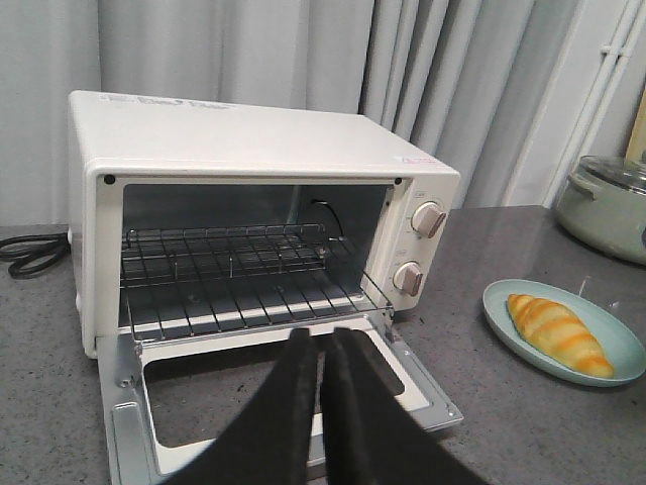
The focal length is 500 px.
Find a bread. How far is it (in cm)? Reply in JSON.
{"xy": [546, 322], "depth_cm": 60.7}
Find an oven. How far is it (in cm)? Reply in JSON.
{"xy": [232, 226], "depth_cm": 62.4}
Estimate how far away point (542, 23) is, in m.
0.920
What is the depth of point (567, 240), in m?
0.953
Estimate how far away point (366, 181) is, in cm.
46.7
